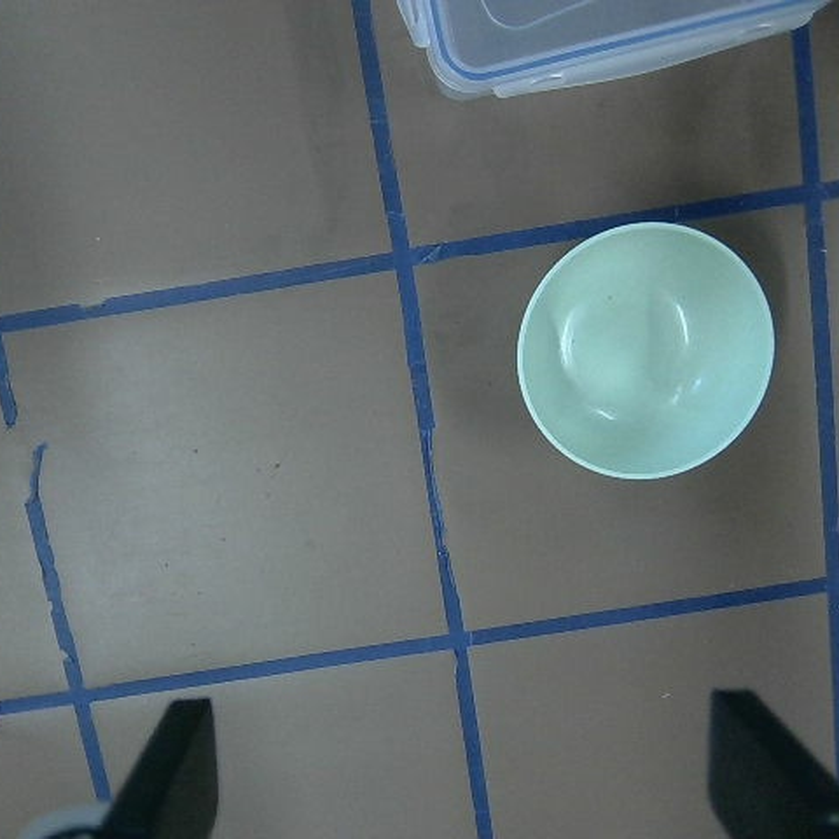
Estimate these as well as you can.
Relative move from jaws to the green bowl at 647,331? 13.4 cm right / 7.4 cm up / 32.7 cm forward.
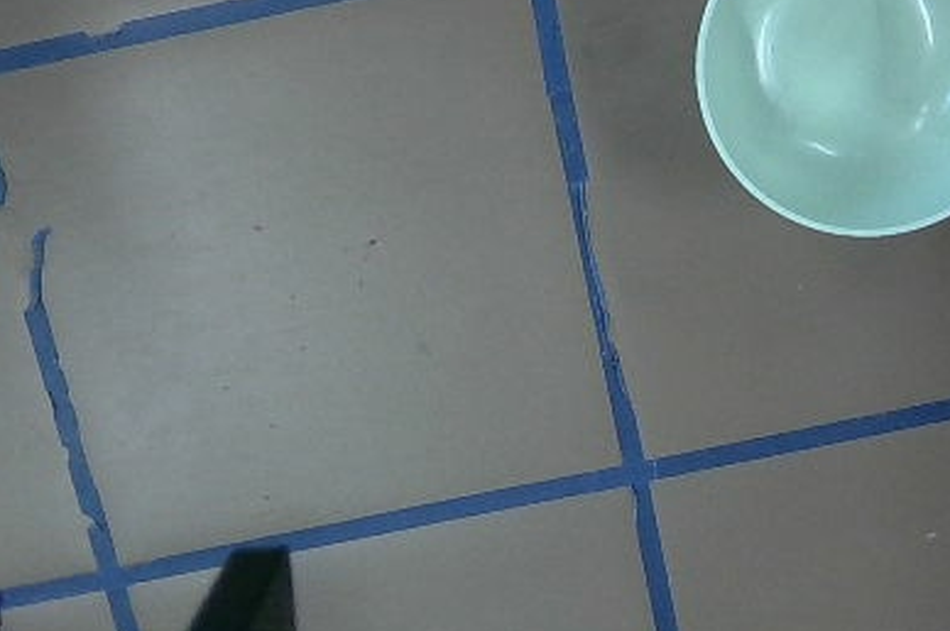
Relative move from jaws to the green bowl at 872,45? 12.4 cm right / 6.9 cm up / 33.2 cm forward.
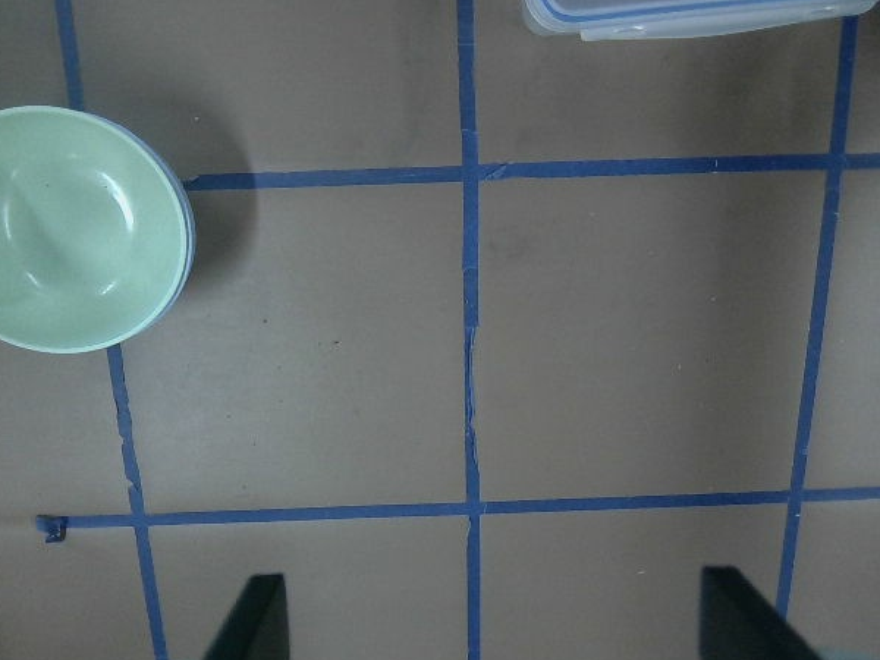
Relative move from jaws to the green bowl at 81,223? 24.0 cm left / 10.1 cm up / 28.5 cm forward.
